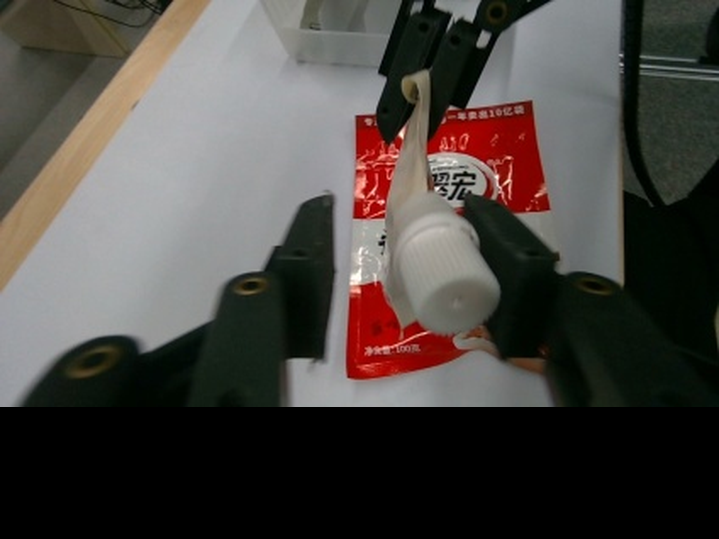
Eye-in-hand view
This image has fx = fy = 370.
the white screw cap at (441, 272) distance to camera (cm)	7.2
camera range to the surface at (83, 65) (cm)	146.7
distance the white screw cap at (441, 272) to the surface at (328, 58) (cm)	36.6
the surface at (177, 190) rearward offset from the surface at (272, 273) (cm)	27.9
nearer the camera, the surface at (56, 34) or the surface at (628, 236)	surface at (628, 236)
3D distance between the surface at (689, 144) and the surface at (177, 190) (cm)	109.9
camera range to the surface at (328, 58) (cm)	39.3
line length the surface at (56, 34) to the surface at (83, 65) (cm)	13.9
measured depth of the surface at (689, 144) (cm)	87.1
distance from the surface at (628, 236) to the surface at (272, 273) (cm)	38.1
